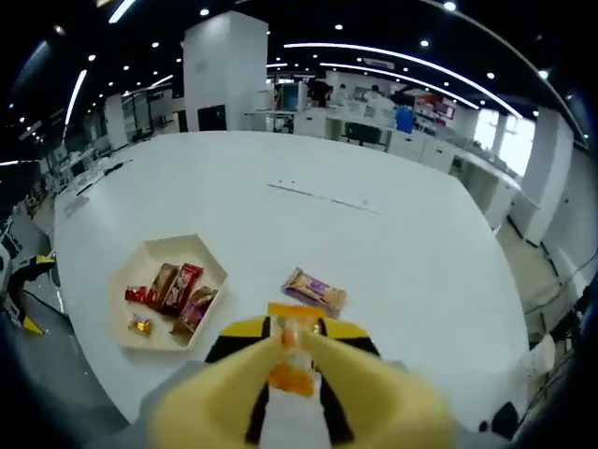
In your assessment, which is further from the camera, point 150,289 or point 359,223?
point 359,223

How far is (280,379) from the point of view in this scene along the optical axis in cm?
10.1

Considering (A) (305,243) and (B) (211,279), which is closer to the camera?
(B) (211,279)

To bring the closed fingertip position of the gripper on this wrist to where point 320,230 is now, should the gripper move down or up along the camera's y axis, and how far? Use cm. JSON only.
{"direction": "up", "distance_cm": 5.5}

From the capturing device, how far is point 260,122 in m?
3.037

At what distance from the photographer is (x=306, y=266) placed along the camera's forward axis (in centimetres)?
30.4

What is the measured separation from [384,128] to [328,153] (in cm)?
156.3

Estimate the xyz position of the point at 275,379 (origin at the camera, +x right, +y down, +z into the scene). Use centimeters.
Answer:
(-1.3, 9.7, 10.1)

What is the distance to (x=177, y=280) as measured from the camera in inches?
9.56

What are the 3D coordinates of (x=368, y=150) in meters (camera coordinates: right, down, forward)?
(0.359, -0.392, 0.855)

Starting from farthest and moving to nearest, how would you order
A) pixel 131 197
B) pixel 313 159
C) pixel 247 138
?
1. pixel 247 138
2. pixel 313 159
3. pixel 131 197

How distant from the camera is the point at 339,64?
406.4cm

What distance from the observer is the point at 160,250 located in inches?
11.30

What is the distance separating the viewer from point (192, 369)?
0.049 m

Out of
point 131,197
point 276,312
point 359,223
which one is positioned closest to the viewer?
point 276,312

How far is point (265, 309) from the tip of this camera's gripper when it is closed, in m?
0.134

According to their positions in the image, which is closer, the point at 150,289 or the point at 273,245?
the point at 150,289

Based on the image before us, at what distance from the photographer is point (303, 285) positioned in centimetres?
25.4

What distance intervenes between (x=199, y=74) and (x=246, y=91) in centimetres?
85.4

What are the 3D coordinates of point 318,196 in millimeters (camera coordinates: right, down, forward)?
(56, -81, 469)

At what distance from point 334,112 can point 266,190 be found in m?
2.356

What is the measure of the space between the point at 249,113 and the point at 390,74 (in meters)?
4.519

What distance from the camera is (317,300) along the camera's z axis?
0.243m

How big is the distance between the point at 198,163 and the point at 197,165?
2.4 centimetres

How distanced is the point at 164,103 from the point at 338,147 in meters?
5.718

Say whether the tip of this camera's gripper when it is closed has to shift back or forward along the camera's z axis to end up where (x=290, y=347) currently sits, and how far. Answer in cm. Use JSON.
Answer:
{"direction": "back", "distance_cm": 2.2}

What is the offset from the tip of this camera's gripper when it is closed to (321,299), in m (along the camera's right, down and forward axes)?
(0.023, 0.033, 0.112)
